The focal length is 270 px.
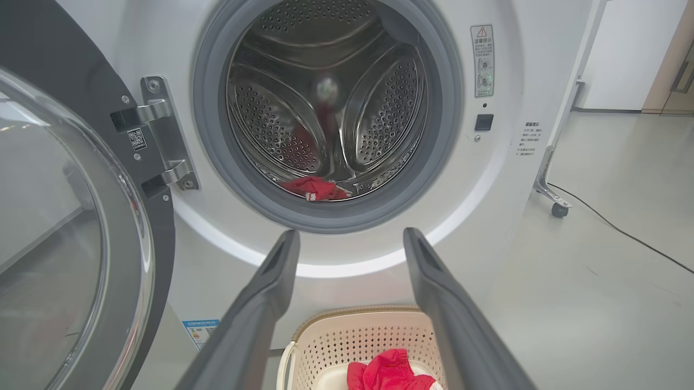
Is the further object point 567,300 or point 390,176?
point 567,300

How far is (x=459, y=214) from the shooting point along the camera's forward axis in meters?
0.383

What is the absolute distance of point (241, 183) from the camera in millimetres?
344

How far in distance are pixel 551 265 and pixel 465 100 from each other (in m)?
0.682

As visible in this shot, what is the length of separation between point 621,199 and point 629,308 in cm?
69.5

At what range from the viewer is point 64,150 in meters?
0.183

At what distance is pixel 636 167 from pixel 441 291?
2000 mm

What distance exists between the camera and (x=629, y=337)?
0.531m

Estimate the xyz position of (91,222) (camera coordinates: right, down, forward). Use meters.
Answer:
(-0.206, 0.025, 0.207)

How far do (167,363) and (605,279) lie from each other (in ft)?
3.480

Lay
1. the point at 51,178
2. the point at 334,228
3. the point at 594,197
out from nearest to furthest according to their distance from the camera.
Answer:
1. the point at 51,178
2. the point at 334,228
3. the point at 594,197

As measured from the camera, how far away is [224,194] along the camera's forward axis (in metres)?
0.349

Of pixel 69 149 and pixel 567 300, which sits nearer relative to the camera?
pixel 69 149

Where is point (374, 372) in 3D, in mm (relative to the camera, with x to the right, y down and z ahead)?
(48, 303, 437)

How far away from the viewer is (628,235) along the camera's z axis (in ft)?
2.764

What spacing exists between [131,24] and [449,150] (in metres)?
0.369

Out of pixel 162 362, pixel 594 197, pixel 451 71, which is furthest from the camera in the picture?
pixel 594 197

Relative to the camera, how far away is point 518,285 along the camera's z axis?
0.672 metres

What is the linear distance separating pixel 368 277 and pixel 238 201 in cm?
22.6

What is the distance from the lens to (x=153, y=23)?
9.77 inches

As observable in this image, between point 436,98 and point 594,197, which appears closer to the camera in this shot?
point 436,98

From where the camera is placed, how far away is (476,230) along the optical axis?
1.282 ft

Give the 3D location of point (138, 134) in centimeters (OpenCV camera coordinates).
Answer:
(-19.9, -5.4, 24.9)
